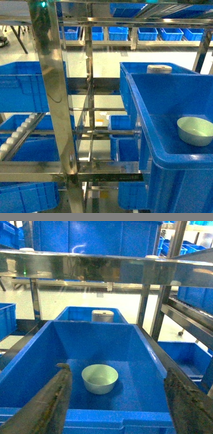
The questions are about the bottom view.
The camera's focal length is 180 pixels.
I need to know: is the big blue bin @ (23, 372) over 20 inches from the camera? Answer in JSON. Answer: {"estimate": false}
Out of the spot at pixel (86, 369) and the spot at pixel (126, 339), which is closer in? Answer in JSON. Answer: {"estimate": "spot at pixel (86, 369)"}
Let me know the depth of the spot at pixel (190, 353). Report lengths in inches. Answer in JSON. Answer: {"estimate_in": 55.3}
the depth at the spot at pixel (207, 303)? Report lengths in inches. Answer in JSON. Answer: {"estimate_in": 33.6}
